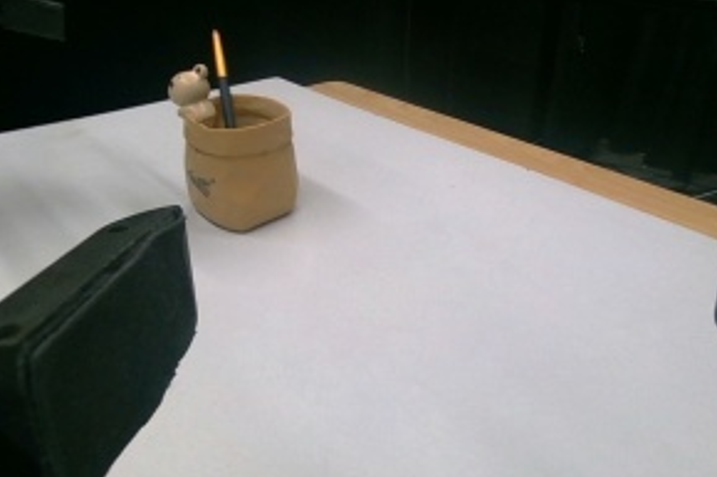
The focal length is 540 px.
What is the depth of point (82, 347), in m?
0.061
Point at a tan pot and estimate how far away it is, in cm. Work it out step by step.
Pixel: (241, 159)
Opposite edges: (187, 169), (293, 157)
Size in the image = √((293 - 187)² + (169 - 157)²) = 107 px
Real size ≈ 7.2 cm
Distance = focal length × real size / size in the image = 540 × 7.2 / 107 = 36.3 cm
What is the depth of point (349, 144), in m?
0.526
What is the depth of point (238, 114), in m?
0.405
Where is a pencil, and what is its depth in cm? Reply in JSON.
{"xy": [226, 107], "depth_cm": 38.8}
